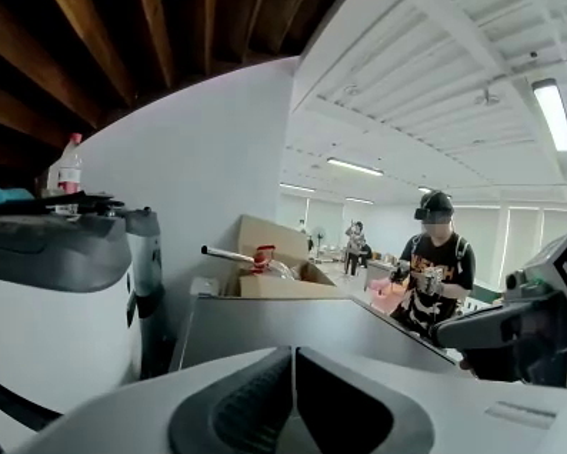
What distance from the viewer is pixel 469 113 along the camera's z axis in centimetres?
185.4

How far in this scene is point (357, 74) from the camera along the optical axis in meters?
1.86

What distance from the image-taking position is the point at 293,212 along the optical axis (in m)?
5.76

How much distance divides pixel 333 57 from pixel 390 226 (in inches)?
199.73

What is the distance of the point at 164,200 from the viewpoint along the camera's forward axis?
1441 millimetres

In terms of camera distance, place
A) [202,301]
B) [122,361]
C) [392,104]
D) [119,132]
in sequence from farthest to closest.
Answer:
[392,104]
[119,132]
[202,301]
[122,361]

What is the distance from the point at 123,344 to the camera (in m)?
0.38

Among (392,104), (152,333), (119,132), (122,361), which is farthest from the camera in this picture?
(392,104)

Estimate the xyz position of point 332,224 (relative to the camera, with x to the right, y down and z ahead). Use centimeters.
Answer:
(133.8, -6.7, 585.3)

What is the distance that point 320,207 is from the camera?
18.824 ft

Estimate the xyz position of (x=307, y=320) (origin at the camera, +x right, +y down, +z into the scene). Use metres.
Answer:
(0.069, 0.268, 0.580)

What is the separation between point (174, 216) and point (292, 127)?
8.256 ft

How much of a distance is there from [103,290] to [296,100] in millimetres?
2383

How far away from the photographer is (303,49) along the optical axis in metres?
1.55

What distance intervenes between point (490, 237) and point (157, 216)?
6.15m

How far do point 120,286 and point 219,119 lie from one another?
4.704 feet

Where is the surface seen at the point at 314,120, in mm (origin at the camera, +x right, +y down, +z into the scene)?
(442, -1540, 2940)

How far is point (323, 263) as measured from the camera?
582.8cm

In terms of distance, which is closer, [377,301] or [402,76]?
[402,76]

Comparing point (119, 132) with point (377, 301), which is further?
point (377, 301)

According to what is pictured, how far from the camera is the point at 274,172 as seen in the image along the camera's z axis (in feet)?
5.63

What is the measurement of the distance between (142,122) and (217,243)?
104.8 cm

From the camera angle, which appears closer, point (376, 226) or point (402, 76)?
point (402, 76)
